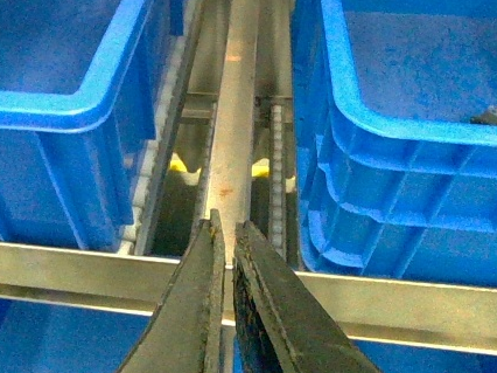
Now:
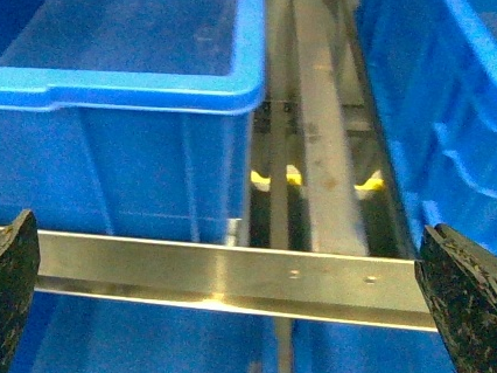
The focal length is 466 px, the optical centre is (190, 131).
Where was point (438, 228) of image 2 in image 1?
on the gripper
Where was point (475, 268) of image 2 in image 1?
on the gripper
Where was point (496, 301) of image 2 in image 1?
on the gripper
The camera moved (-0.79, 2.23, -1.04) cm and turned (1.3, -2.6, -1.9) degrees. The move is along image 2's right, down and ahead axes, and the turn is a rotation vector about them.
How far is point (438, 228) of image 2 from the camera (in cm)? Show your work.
In image 1: it moves with the camera, so can't triangulate
Depth ≈ 9.5 cm
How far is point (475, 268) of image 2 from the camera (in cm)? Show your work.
In image 1: it moves with the camera, so can't triangulate
Depth ≈ 8.1 cm
